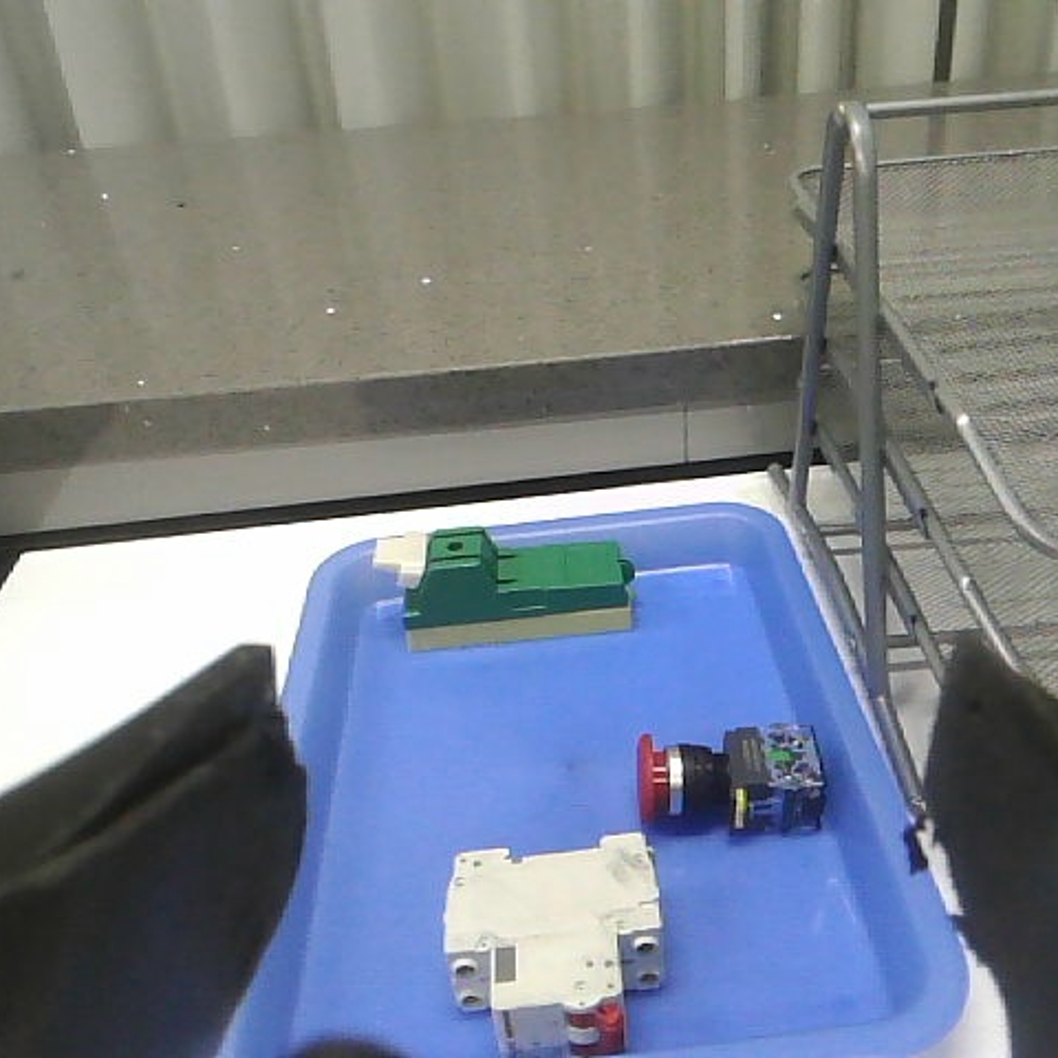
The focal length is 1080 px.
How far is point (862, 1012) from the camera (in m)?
0.383
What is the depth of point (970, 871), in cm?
9.9
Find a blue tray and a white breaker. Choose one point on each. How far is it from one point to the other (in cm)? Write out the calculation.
Blue tray: pixel (812, 948), depth ≈ 40.5 cm
White breaker: pixel (558, 931), depth ≈ 37.7 cm
Gap across the image ≈ 9.4 cm
Depth gap = 40.5 − 37.7 = 2.8 cm
Distance = √(gap across the image² + depth gap²) = √(9.4² + 2.8²) = 9.8 cm
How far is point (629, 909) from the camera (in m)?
0.383
